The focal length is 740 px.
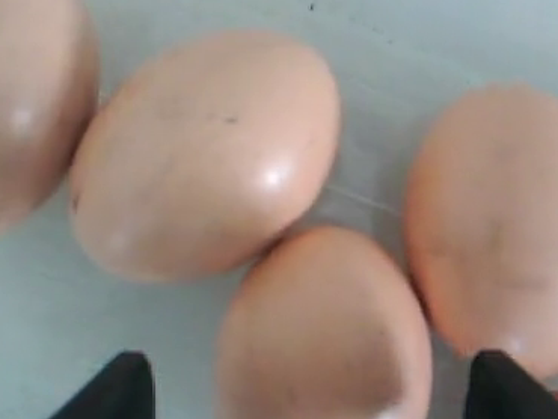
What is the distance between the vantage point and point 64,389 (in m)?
0.178

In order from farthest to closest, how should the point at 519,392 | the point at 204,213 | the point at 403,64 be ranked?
1. the point at 403,64
2. the point at 204,213
3. the point at 519,392

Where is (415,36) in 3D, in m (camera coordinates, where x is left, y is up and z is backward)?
(-0.033, 0.041, -0.177)

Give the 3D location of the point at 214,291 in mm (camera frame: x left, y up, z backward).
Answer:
(15, -20, -177)

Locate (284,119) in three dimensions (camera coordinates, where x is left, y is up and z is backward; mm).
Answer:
(-1, 16, -133)

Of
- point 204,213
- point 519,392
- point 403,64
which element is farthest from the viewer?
point 403,64

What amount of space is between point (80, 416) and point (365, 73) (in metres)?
0.111

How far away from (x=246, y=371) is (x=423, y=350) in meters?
0.033

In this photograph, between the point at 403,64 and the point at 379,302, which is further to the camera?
the point at 403,64

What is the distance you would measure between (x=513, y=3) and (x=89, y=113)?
10.2cm

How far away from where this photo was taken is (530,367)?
13.6cm

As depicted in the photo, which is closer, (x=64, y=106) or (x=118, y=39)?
(x=64, y=106)

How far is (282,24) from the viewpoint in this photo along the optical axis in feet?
0.582

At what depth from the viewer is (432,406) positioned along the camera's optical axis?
0.178 metres

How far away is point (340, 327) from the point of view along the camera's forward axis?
131 millimetres

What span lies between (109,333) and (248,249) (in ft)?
0.183

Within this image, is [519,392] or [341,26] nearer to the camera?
[519,392]

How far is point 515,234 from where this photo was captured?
0.130 m

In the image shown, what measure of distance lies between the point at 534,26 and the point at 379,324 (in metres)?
0.090

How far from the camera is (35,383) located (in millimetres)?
178

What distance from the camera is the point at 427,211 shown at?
0.140m

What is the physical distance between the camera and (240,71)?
0.134 m

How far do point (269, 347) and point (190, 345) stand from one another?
0.048m
